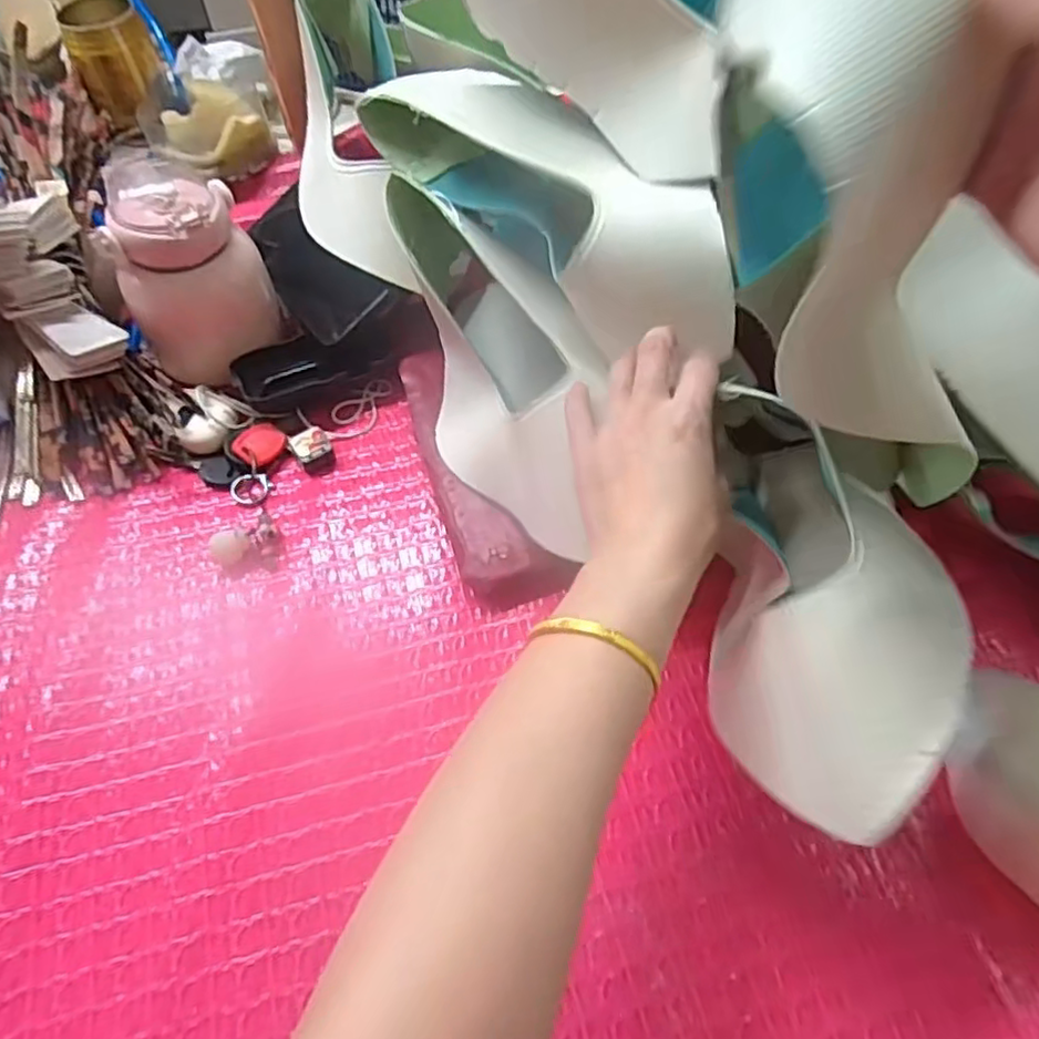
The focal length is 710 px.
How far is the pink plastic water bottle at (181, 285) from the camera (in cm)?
46.7
